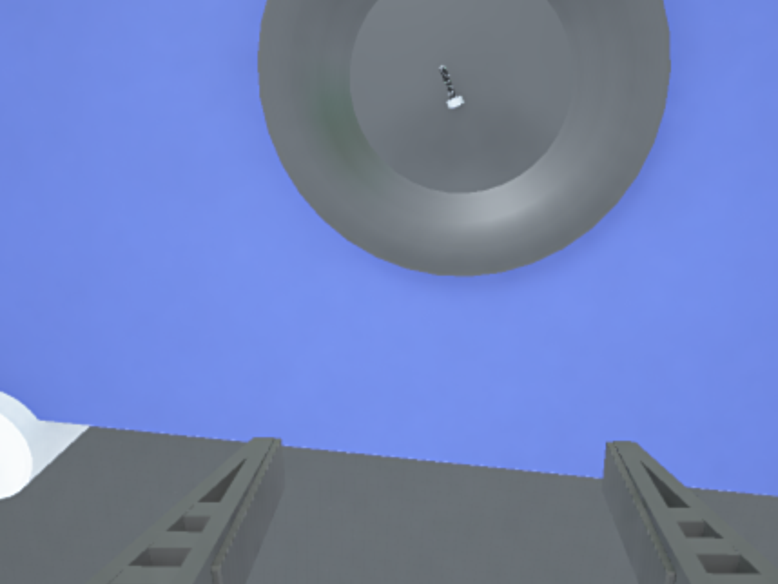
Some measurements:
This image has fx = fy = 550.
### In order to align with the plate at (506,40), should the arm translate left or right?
Easy: right.

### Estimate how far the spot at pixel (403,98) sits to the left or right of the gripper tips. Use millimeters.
I'd say 26 millimeters left.

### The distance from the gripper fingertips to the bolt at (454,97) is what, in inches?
Looks like 9.7 inches.

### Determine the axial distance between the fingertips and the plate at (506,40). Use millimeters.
Something like 235 millimeters.

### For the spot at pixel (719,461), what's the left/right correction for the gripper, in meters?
Roughly 0.203 meters right for the spot at pixel (719,461).

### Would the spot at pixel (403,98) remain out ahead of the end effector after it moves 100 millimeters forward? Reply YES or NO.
YES

